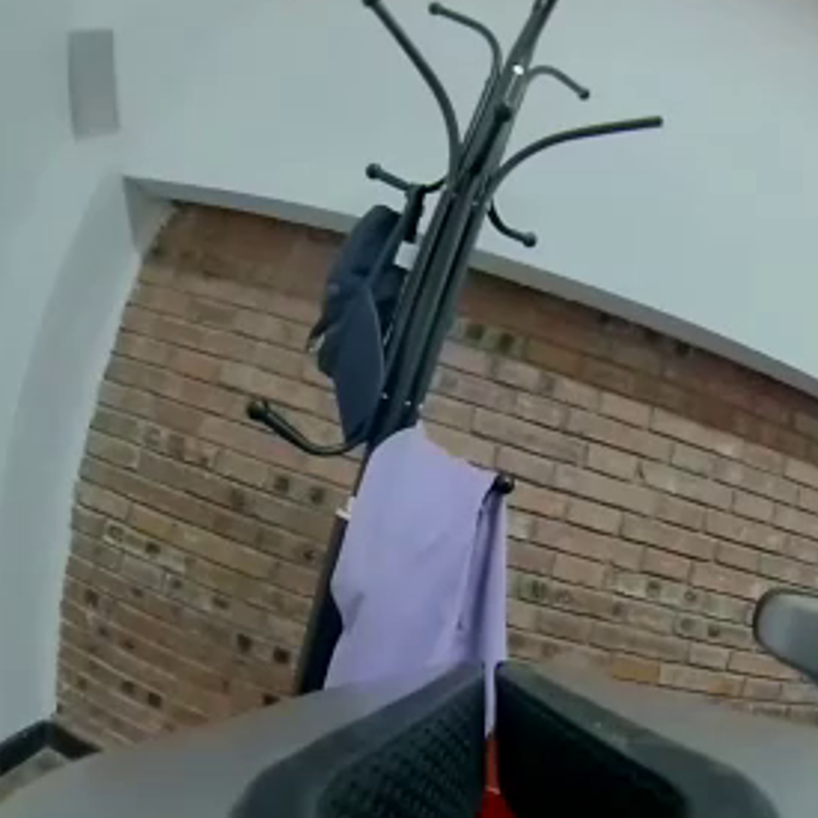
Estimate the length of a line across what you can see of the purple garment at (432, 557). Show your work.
Actual span ≈ 15.3 cm
Edge pixels: (340, 557), (504, 557)
Span in pixels = 504 - 340 = 164 px
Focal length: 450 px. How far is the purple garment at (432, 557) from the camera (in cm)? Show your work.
Distance = focal length * actual span / span in pixels = 450 * 15.3 / 164 = 42.0 cm
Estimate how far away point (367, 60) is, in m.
0.746
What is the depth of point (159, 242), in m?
0.871
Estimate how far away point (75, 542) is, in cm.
83.0
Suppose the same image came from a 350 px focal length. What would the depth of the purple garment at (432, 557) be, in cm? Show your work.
Distance = focal length * actual span / span in pixels = 350 * 15.3 / 164 = 32.7 cm
